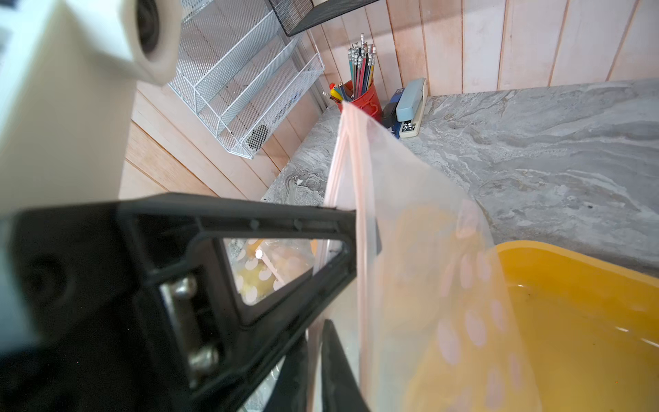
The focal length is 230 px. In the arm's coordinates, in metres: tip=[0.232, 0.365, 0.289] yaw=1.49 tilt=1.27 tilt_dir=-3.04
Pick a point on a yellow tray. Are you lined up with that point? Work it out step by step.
Yellow tray: at (584, 304)
Where the gripper would land, going straight down: (428, 401)
Offset right in the picture ≈ 0.180 m
Offset up in the picture ≈ 0.071 m
Picture right, in the arm's axes = (cos(yaw), sin(yaw)) = (cos(1.49), sin(1.49)) = (0.081, 0.997)
Picture up, in the arm's axes = (-sin(yaw), cos(yaw)) = (-0.997, 0.081)
Move = offset right * picture right + offset up * picture up = 0.180 * (0.081, 0.997) + 0.071 * (-0.997, 0.081) = (-0.056, 0.185) m
New position = tip + move = (0.232, 0.365) + (-0.056, 0.185) = (0.176, 0.550) m
Distance to move = sqrt((-0.056)^2 + 0.185^2) = 0.193 m
Lined up (within 0.02 m)? 0.193 >= 0.02, so no
